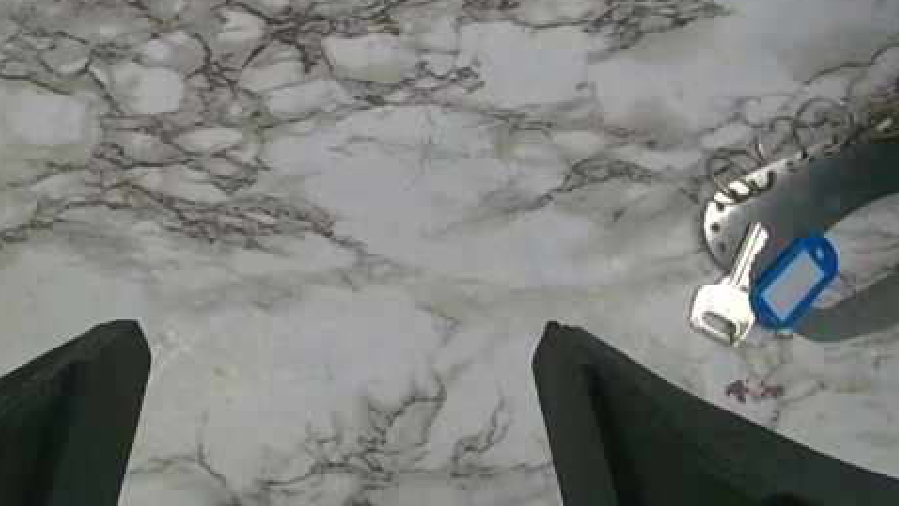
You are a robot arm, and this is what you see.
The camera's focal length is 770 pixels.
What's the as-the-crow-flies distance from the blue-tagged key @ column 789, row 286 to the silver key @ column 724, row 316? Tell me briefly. About 1.3 inches.
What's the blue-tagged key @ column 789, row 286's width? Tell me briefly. About 0.9 inches, judging by the image.
